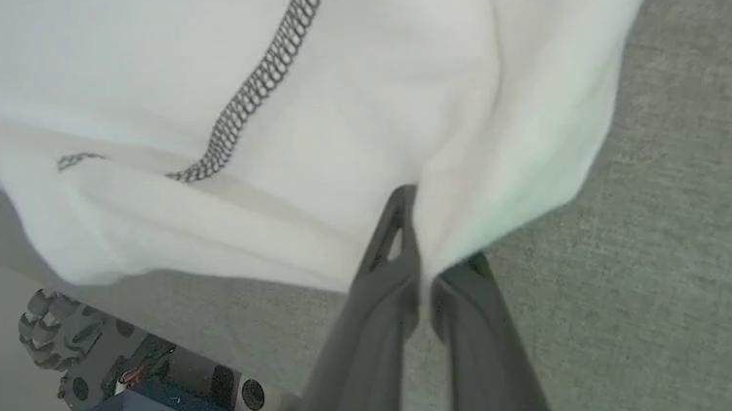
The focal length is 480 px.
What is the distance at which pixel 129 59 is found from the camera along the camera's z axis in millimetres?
134

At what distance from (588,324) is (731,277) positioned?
0.096ft

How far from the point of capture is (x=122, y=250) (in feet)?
0.473

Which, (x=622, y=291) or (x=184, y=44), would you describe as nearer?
(x=622, y=291)

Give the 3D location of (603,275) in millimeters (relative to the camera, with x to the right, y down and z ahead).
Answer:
(50, 15, 98)

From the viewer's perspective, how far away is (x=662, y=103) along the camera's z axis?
3.29 inches

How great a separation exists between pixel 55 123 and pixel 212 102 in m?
0.067

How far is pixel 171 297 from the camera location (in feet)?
0.535

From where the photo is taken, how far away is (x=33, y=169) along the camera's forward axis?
150 mm

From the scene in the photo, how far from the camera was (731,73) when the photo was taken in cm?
7.8

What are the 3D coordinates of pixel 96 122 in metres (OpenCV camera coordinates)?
(-0.081, -0.025, 0.148)

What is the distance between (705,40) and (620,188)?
0.031 m

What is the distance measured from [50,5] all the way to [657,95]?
0.541ft

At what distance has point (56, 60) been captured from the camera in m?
0.147

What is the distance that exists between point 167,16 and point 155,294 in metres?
0.090

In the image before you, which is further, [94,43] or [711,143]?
[94,43]

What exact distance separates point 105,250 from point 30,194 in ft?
0.096

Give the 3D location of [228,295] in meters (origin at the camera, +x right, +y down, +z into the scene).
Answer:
(-0.042, 0.027, 0.153)

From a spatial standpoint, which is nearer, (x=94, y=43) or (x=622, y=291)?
(x=622, y=291)

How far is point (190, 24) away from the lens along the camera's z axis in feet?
0.403

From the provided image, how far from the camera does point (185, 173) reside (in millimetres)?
133
